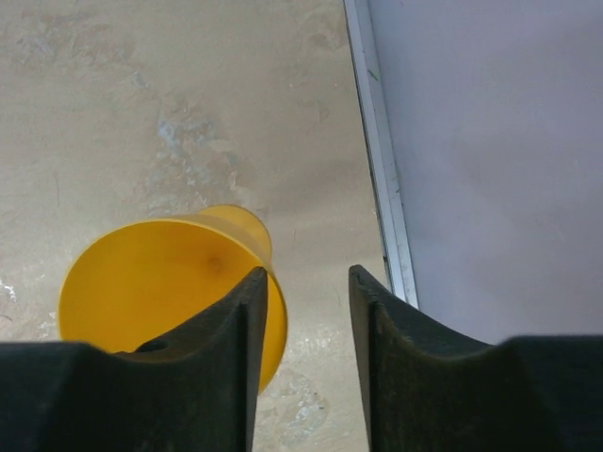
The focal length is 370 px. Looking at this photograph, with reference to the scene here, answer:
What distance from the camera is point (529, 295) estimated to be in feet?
0.632

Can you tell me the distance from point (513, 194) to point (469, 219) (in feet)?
0.158

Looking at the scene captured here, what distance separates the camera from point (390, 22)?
283mm

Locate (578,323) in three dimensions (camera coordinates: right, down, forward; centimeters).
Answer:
(12.3, 4.2, 16.6)

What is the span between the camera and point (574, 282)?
0.531 feet

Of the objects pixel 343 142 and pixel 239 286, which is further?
pixel 343 142

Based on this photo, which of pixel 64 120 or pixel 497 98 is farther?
pixel 64 120

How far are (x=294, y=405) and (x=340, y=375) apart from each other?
4.9 centimetres

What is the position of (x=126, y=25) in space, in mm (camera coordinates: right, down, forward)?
(-137, -155, 276)

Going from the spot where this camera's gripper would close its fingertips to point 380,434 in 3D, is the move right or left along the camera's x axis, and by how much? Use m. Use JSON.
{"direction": "right", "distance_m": 0.018}

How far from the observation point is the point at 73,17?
27.2cm

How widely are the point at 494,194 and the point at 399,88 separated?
0.439ft

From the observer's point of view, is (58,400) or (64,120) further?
(64,120)

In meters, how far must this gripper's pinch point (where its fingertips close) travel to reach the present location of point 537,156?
0.118

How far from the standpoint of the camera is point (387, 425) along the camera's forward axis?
77 millimetres

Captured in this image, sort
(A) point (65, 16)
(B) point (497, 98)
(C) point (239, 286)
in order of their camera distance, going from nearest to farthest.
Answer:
(C) point (239, 286) → (B) point (497, 98) → (A) point (65, 16)

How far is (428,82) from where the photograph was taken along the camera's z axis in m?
0.251

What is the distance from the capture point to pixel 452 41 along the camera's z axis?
8.41 inches

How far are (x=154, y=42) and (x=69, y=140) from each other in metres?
0.099

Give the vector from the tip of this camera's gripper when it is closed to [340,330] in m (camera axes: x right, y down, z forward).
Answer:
(0.029, 0.071, 0.169)

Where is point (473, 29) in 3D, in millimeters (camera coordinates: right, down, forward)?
(87, -106, 193)

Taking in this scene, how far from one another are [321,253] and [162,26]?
0.215 meters

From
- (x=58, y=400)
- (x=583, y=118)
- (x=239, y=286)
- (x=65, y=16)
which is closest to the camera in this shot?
(x=58, y=400)

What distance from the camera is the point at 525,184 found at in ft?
0.583

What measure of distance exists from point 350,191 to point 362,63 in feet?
0.344

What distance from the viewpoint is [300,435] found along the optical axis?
0.328 m

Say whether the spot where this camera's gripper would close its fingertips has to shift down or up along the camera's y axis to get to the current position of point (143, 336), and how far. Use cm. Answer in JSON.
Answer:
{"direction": "down", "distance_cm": 2.8}
